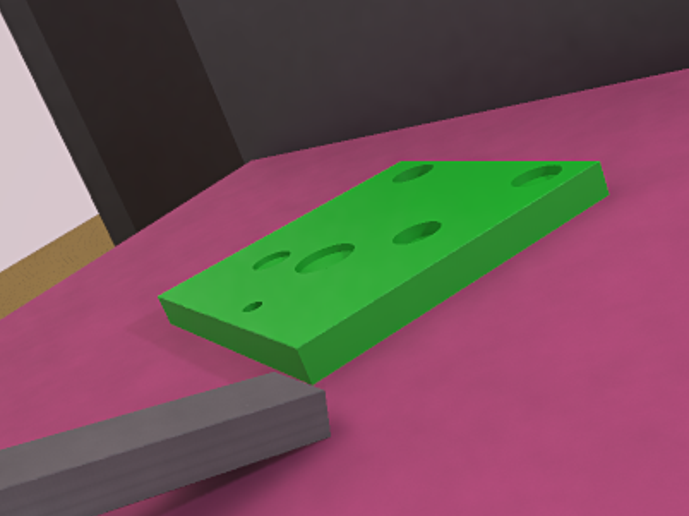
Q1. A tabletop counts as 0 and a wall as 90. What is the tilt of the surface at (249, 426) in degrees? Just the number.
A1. 90

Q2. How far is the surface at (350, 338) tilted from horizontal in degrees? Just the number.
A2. 90

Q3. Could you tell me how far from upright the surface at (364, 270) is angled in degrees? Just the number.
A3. 90

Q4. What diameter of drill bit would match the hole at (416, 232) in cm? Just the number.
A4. 3

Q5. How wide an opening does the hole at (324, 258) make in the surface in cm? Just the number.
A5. 4

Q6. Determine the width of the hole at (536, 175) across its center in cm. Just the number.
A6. 3

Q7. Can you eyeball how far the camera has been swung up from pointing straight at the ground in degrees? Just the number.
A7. 72

